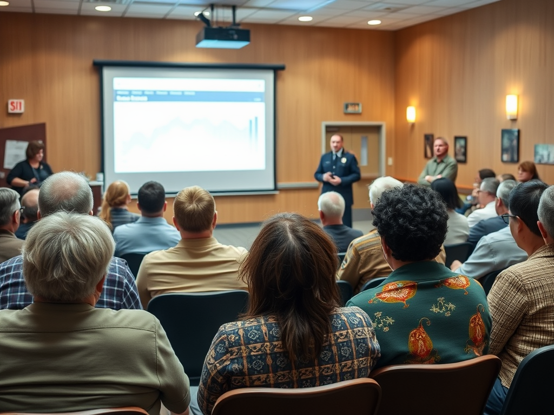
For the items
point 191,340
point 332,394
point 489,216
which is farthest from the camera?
point 489,216

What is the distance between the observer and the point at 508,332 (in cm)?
200

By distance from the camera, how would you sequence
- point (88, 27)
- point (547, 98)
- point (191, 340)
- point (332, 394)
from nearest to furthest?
point (332, 394)
point (191, 340)
point (547, 98)
point (88, 27)

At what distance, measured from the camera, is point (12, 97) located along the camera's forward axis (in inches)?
334

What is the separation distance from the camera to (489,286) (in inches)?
126

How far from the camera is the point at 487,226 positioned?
4.20m

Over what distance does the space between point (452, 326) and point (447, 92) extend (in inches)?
318

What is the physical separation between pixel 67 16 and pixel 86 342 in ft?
27.1

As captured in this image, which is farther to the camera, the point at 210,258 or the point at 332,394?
the point at 210,258

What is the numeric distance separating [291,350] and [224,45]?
23.2 feet

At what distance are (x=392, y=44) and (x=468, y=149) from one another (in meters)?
2.74

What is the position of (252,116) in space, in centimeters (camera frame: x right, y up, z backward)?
(-41, 151, -971)

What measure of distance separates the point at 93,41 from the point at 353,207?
16.9 feet

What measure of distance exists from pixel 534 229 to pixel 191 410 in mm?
1515

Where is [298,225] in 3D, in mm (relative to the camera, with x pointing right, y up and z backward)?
(61, -50, -1652)

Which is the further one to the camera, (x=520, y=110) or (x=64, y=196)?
(x=520, y=110)

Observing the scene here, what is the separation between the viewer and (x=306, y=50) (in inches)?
389

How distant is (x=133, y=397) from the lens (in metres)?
1.50

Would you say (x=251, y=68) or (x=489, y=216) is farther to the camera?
(x=251, y=68)

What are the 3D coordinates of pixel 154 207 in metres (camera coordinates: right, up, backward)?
(-0.86, 0.00, -4.08)

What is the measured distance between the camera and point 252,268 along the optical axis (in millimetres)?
1623

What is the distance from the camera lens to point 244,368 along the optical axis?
58.7 inches

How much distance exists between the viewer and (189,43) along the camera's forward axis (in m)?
9.25
